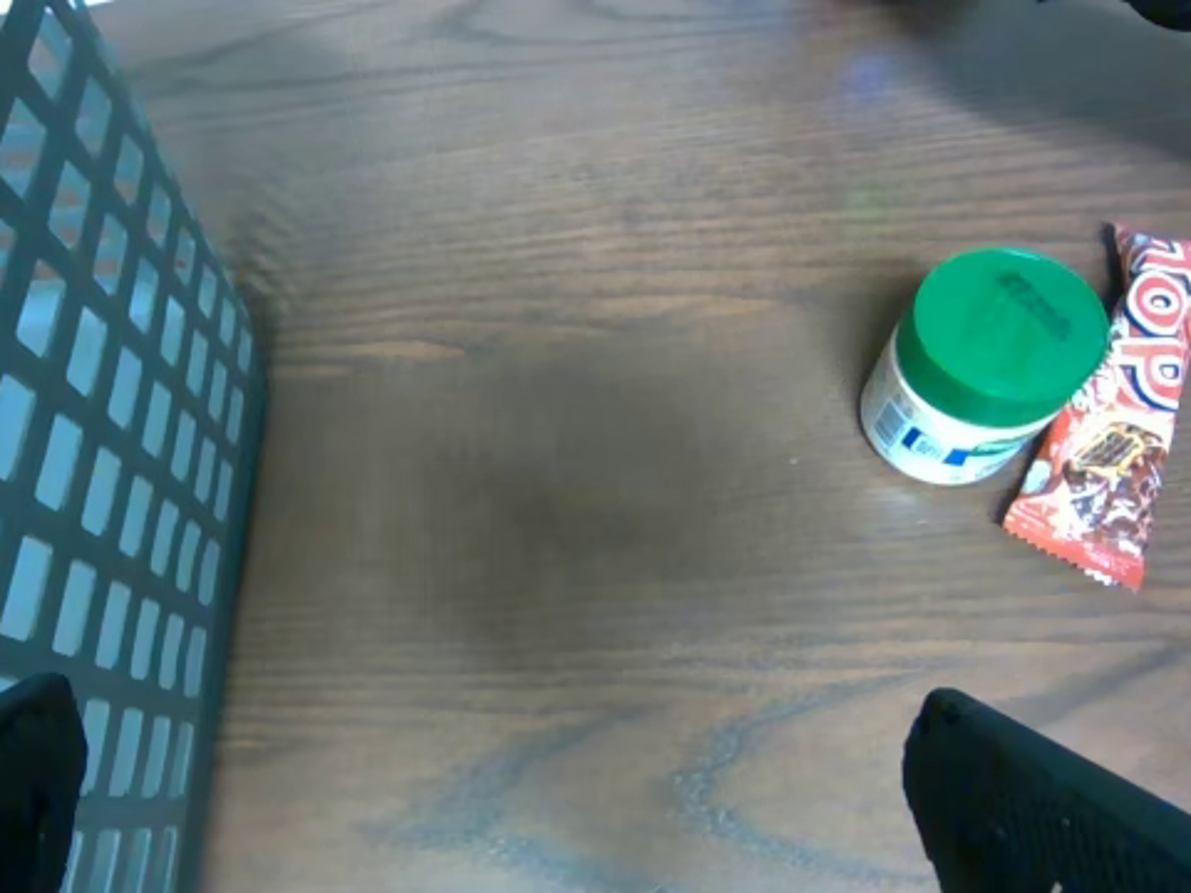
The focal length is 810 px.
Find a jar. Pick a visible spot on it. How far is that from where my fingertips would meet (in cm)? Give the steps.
Where the fingertips would meet: at (502, 733), depth ≈ 9.5 cm
Jar: at (991, 358), depth ≈ 28.6 cm
Ahead = object depth − fingertip depth = 28.6 − 9.5 = 19.1 cm
Right of the fingertips ≈ 17.3 cm
Down from the fingertips ≈ -6.6 cm
Distance = √(ahead² + right² + down²) = √(19.1² + 17.3² + (-6.6)²) = 26.6 cm
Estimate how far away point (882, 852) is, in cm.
30.2
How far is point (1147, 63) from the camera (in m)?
0.431
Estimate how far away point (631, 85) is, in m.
0.474
